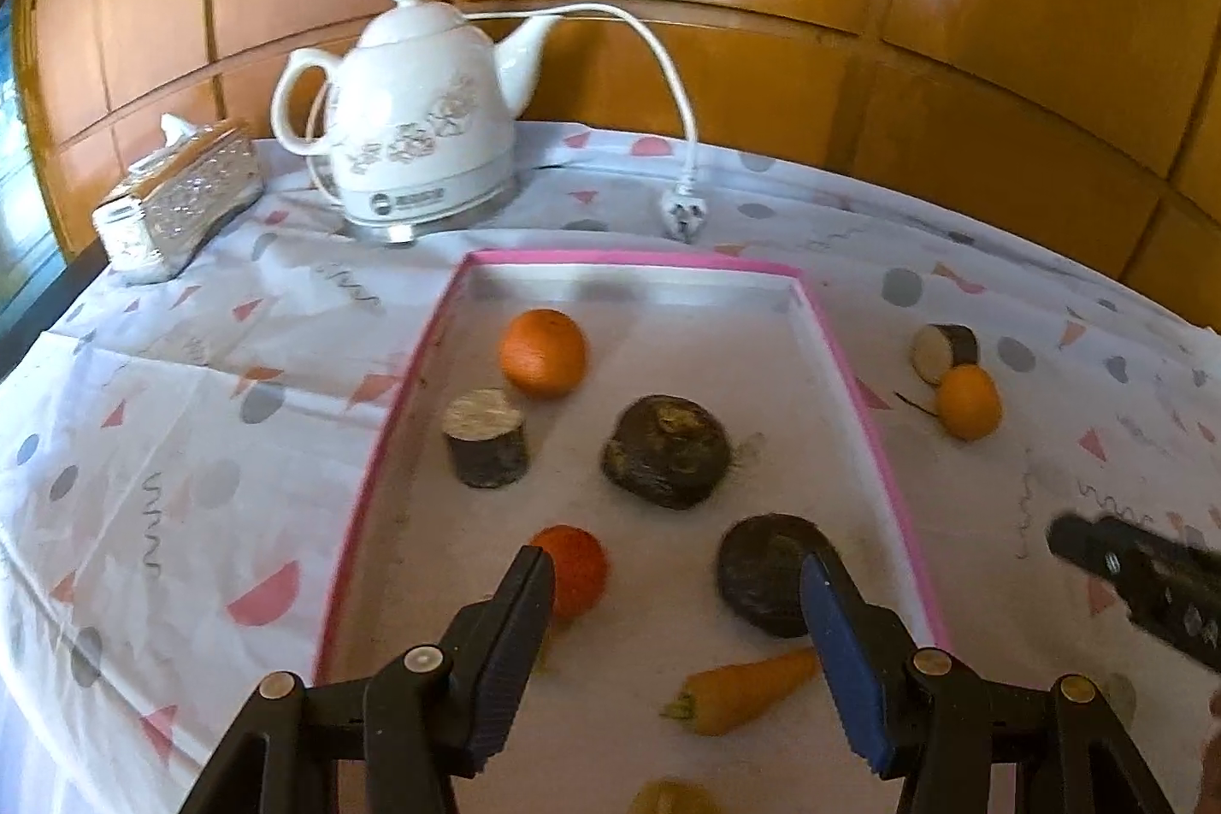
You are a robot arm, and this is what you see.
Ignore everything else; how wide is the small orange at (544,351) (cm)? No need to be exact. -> About 4 cm
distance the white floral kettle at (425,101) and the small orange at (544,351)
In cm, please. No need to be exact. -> About 22 cm
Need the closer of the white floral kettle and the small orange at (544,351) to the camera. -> The small orange
